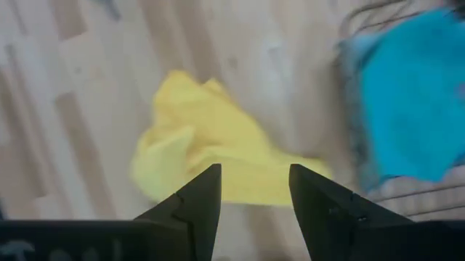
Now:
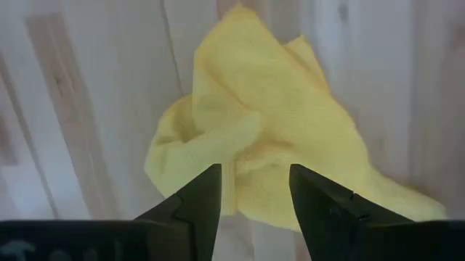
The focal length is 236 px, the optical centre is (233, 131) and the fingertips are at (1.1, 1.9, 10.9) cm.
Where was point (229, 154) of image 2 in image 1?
[179, 152]
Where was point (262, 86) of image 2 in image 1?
[196, 111]
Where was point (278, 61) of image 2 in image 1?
[202, 95]
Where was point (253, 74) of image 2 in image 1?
[189, 105]
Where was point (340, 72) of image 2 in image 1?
[240, 93]
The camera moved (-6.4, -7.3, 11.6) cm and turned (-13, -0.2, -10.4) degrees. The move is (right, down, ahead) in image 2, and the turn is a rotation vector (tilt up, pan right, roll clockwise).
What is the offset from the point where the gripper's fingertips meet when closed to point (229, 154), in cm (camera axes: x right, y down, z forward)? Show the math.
Same point in image 1: (179, 152)
Lens distortion: small
With the camera's turn undone = (179, 152) rotated by (13, 0.2, 10.4) degrees = (181, 88)
Disparity in y = 88 - 154 = -66 px
Pixels from centre = 88 - 131 = -43 px
Depth = (focal length * move down - pixels from centre * move ahead) / disparity = (236 * (-7.3) - (-43) * 11.6) / (-66) = (-1722.8 - (-498.8)) / (-66) = -1224 / (-66) = 18.5 cm
Right of the camera = (x - centre x) * depth / focal length = (229 - 233) * 18.5 / 236 = -0.3 cm
Down from the camera = (y - centre y) * depth / focal length = (154 - 131) * 18.5 / 236 = 1.8 cm
Offset = (right, down, depth) - fingertips = (-0.3, 1.8, 18.5) - (1.1, 1.9, 10.9) = (-1.4, -0.1, 7.6) cm
Between the fingers? no
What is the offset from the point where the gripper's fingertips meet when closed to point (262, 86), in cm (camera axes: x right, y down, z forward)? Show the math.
Same point in image 1: (196, 111)
Lens distortion: small
With the camera's turn undone = (196, 111) rotated by (13, 0.2, 10.4) degrees = (204, 49)
Disparity in x = 204 - 262 = -58 px
Pixels from centre = 204 - 233 = -29 px
Depth = (focal length * move right - pixels from centre * move ahead) / disparity = (236 * (-6.4) - (-29) * 11.6) / (-58) = (-1510.4 - (-336.4)) / (-58) = -1174 / (-58) = 20.2 cm
Right of the camera = (x - centre x) * depth / focal length = (262 - 233) * 20.2 / 236 = 2.5 cm
Down from the camera = (y - centre y) * depth / focal length = (86 - 131) * 20.2 / 236 = -3.9 cm
Offset = (right, down, depth) - fingertips = (2.5, -3.9, 20.2) - (1.1, 1.9, 10.9) = (1.4, -5.8, 9.3) cm
Between the fingers? no
